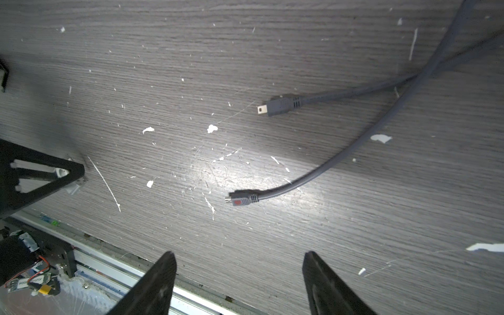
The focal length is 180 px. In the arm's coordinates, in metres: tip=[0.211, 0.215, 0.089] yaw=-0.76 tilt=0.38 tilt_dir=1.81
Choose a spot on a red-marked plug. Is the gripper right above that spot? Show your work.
Red-marked plug: pixel (242, 200)
Going straight down, the gripper lands at: (269, 197)
Gap right in the image: about -0.026 m
Gap up in the image: about -0.007 m
Image right, in the arm's axes = (cos(yaw), sin(yaw)) = (cos(-0.76), sin(-0.76)) = (0.725, -0.689)
Image up, in the arm's axes = (-sin(yaw), cos(yaw)) = (0.689, 0.725)
Move = gap right * image right + gap up * image up = -0.026 * (0.725, -0.689) + (-0.007) * (0.689, 0.725) = (-0.024, 0.013) m
Goal = tip + move = (0.211, 0.215) + (-0.024, 0.013) = (0.187, 0.228) m
Distance to move = sqrt((-0.024)^2 + 0.013^2) = 0.027 m
Lined up (within 0.02 m)? 0.027 >= 0.02, so no
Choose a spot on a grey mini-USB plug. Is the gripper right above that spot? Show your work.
Grey mini-USB plug: pixel (278, 105)
Going straight down, the gripper lands at: (269, 197)
Gap right in the image: about 0.005 m
Gap up in the image: about 0.076 m
Image right, in the arm's axes = (cos(yaw), sin(yaw)) = (cos(-0.76), sin(-0.76)) = (0.725, -0.689)
Image up, in the arm's axes = (-sin(yaw), cos(yaw)) = (0.689, 0.725)
Move = gap right * image right + gap up * image up = 0.005 * (0.725, -0.689) + 0.076 * (0.689, 0.725) = (0.056, 0.052) m
Goal = tip + move = (0.211, 0.215) + (0.056, 0.052) = (0.267, 0.267) m
Distance to move = sqrt(0.056^2 + 0.052^2) = 0.076 m
Lined up (within 0.02 m)? 0.076 >= 0.02, so no
